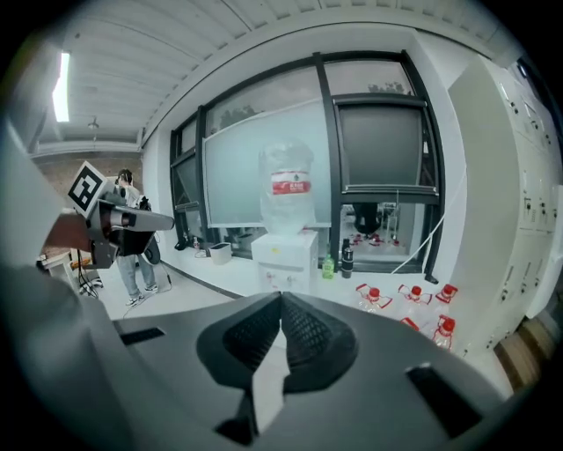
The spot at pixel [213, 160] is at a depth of 1.508 m.
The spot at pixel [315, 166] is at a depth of 1.093 m.
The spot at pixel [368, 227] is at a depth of 1.143 m.
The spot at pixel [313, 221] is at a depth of 0.662 m.
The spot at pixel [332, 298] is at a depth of 0.828 m.
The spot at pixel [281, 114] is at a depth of 1.091 m.
